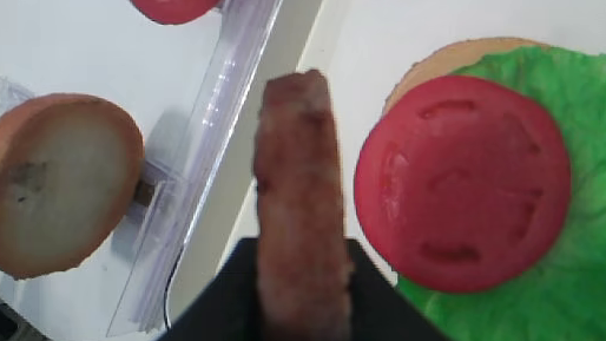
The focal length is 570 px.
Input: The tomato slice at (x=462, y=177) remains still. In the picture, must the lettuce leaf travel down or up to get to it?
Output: up
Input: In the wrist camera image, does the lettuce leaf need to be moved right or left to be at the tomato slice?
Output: left
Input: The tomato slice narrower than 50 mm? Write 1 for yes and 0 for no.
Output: 0
